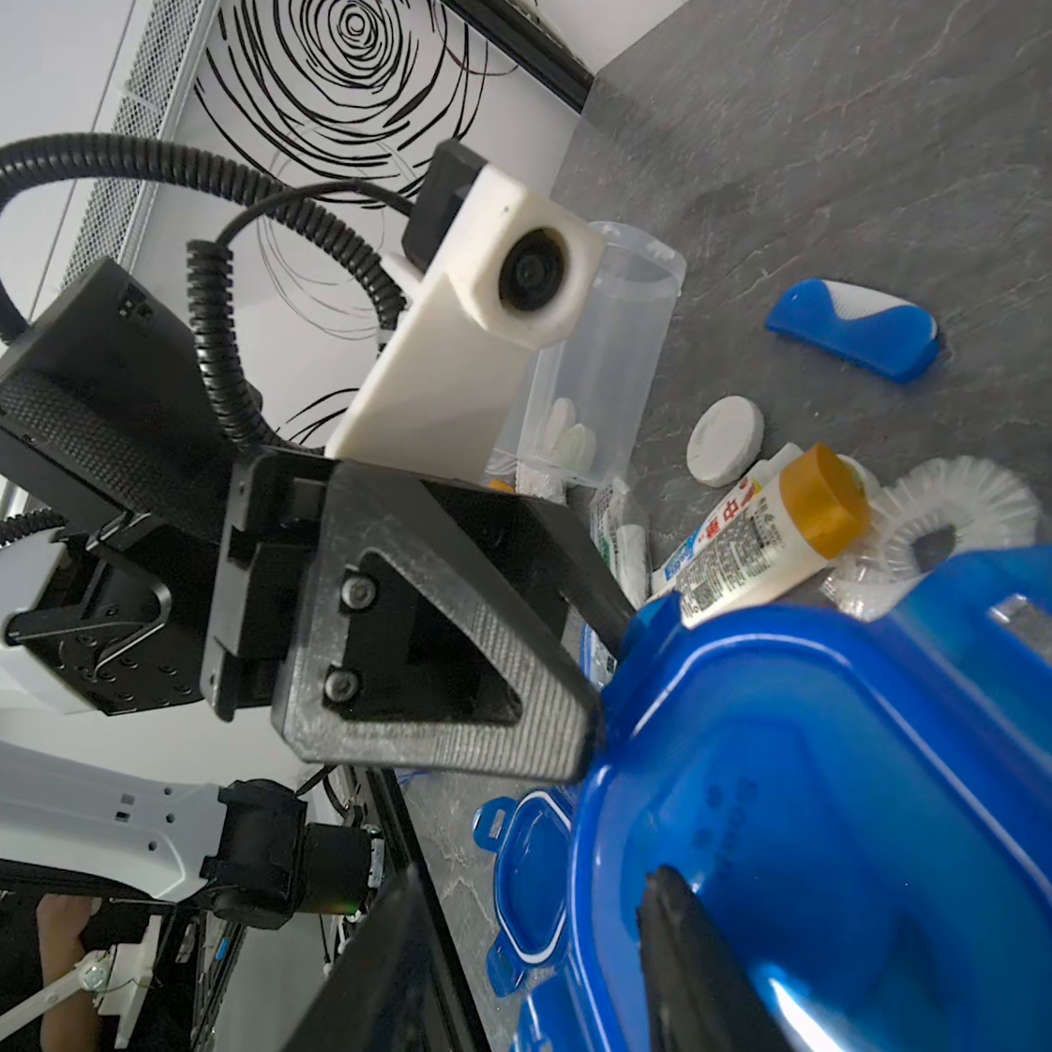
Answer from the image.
Q1. width of the tan cap at [818, 485]?
A1. 1.2 inches

Q2. How far is the round soap at [730, 430] from the blue lid at [905, 801]?
A2. 10.8 inches

Q3. Between the blue lid at [905, 801] and the round soap at [730, 430], what's closest to the camera?
A3. the blue lid

